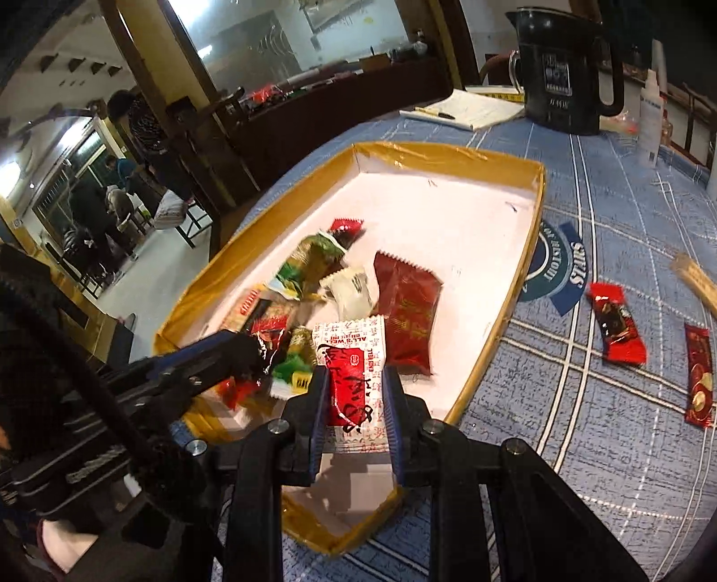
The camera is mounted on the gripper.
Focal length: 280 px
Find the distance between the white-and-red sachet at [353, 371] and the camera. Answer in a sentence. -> The white-and-red sachet at [353, 371] has a depth from the camera of 12.4 centimetres.
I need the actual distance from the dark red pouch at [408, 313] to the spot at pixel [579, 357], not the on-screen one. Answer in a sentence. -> The actual distance between the dark red pouch at [408, 313] and the spot at pixel [579, 357] is close to 11.2 centimetres.
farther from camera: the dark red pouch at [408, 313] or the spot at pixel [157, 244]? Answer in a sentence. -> From the camera's viewpoint, the farther of the dark red pouch at [408, 313] and the spot at pixel [157, 244] is the spot at pixel [157, 244].
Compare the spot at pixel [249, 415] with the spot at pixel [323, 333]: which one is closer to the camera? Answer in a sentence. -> Between the spot at pixel [249, 415] and the spot at pixel [323, 333], the one closer to the camera is the spot at pixel [323, 333].
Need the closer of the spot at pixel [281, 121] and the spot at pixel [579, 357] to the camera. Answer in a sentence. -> When the spot at pixel [281, 121] and the spot at pixel [579, 357] are compared by distance to the camera, the closer is the spot at pixel [579, 357].
